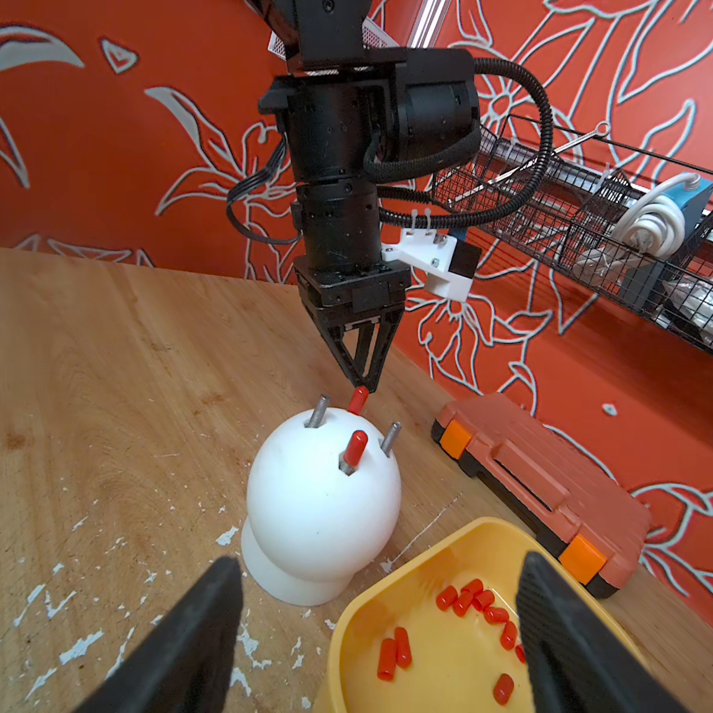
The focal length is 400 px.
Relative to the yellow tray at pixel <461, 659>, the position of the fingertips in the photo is higher.
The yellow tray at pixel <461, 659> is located 29.0 cm from the end effector's fingertips.
